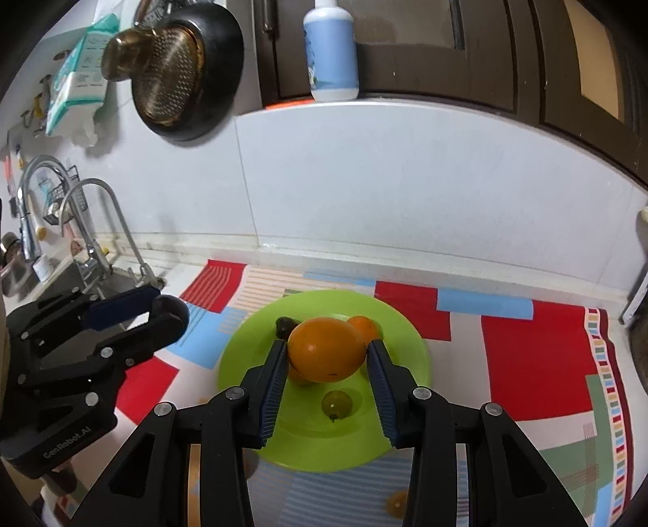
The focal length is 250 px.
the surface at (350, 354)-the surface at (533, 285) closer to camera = The surface at (350, 354)
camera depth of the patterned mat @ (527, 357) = 22.5 cm
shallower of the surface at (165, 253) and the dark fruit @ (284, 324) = The dark fruit @ (284, 324)
